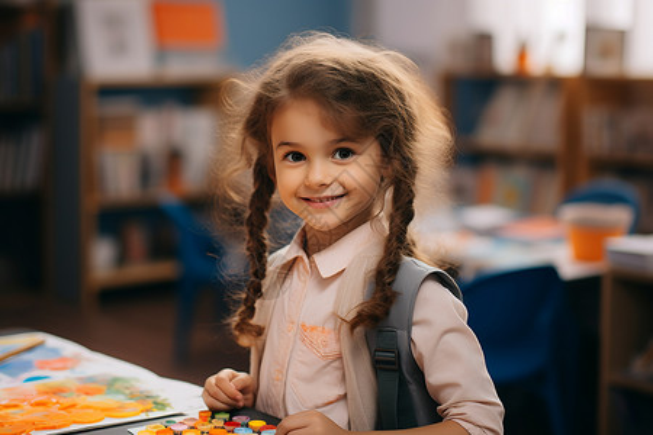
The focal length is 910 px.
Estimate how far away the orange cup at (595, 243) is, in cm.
314.3
